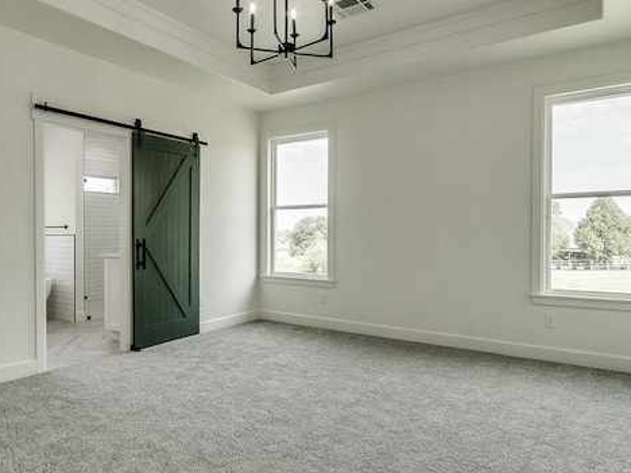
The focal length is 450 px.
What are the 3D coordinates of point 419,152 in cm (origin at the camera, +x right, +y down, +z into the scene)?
(113, -91, 497)

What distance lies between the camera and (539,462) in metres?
2.37

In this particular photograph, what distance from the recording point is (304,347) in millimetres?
4681

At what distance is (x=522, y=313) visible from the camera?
4.41 metres

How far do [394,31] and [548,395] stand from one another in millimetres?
3472

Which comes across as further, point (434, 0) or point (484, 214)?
point (484, 214)

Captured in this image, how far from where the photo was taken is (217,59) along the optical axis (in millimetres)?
4639

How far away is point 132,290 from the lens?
4.52 meters

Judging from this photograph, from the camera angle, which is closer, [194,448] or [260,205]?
[194,448]

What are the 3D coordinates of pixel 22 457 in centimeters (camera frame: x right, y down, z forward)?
(-152, 115, 228)

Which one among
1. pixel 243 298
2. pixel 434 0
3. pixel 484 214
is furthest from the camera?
pixel 243 298

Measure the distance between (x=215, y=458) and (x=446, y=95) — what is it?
4083 millimetres

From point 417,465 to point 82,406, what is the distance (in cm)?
221

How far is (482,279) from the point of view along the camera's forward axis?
4619 mm

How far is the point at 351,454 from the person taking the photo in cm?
240

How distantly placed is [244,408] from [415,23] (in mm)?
3704

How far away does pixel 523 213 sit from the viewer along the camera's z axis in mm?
4403

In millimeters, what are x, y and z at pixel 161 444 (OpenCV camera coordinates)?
(-859, 1151, 2465)

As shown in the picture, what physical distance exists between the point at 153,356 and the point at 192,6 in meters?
3.22

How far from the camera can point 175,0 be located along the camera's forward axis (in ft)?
12.5

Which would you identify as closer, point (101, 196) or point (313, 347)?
point (313, 347)

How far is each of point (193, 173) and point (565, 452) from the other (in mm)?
4320

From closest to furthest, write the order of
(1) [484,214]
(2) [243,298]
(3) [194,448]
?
(3) [194,448]
(1) [484,214]
(2) [243,298]
